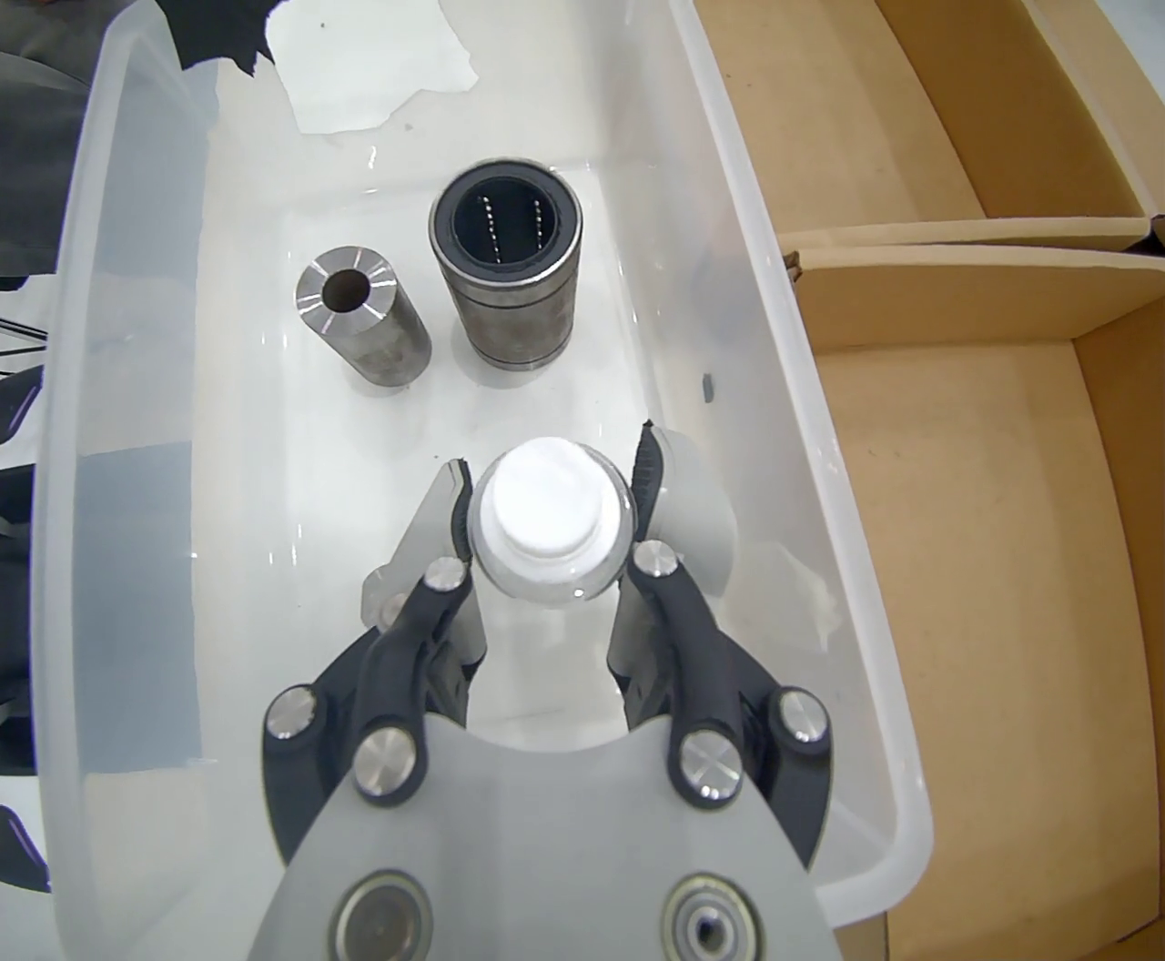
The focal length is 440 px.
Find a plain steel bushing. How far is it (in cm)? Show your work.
Location: (362, 313)
Edge pixels: (334, 349), (398, 285)
Span in pixels = sqrt((398 - 334)**2 + (349 - 285)**2) = 91 px
Physical span ~ 3.4 cm
Distance = focal length * physical span / span in pixels = 440 * 3.4 / 91 = 16.4 cm
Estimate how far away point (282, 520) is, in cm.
19.2
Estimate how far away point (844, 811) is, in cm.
10.0
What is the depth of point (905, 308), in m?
0.17
